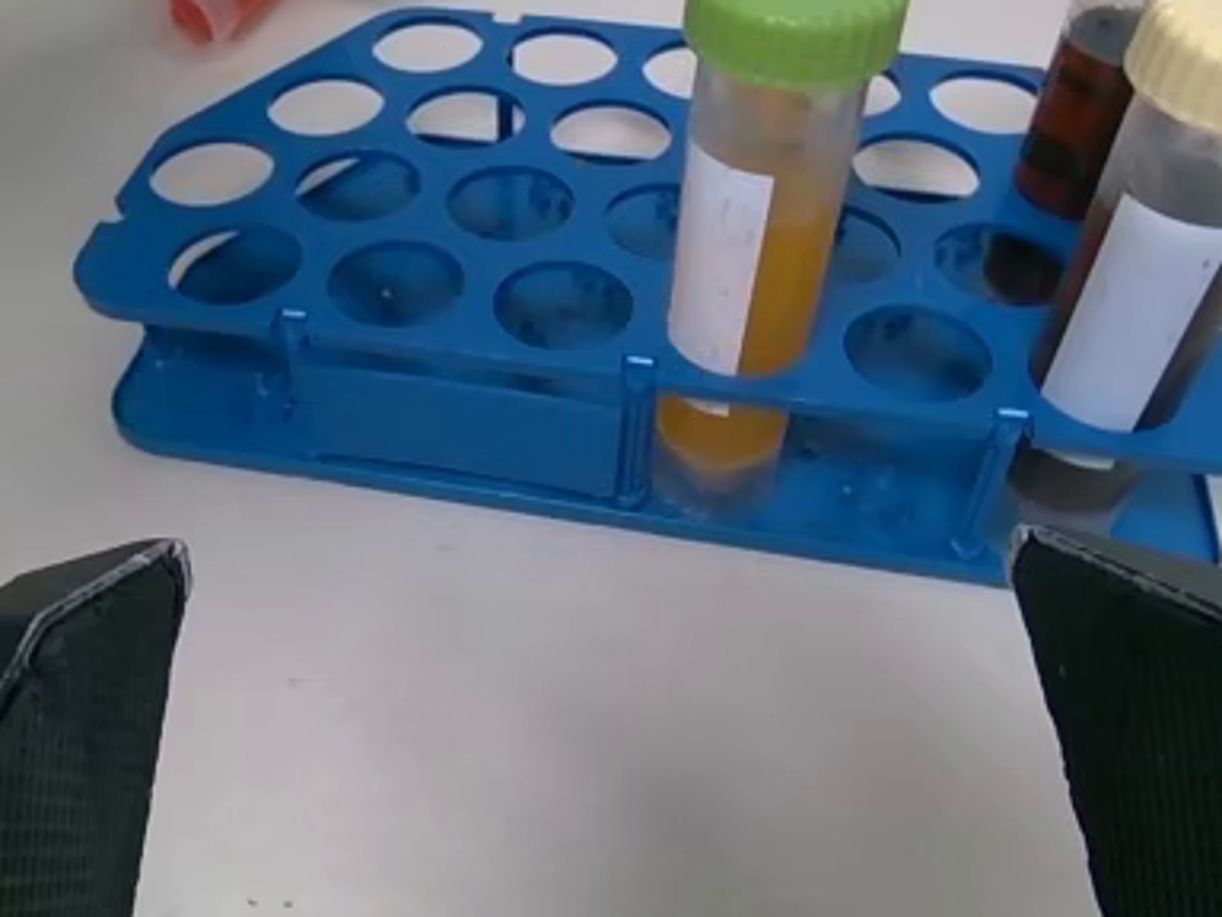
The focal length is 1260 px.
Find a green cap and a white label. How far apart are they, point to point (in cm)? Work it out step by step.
Green cap: at (800, 4), depth ≈ 18.4 cm
White label: at (1153, 269), depth ≈ 20.0 cm
Offset across the image ≈ 7.0 cm
Depth offset = 20.0 - 18.4 = 1.6 cm
Distance = √(offset across the image² + depth offset²) = √(7.0² + 1.6²) = 7.2 cm
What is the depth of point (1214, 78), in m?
0.179
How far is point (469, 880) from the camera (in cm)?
21.7
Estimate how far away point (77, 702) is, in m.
0.077
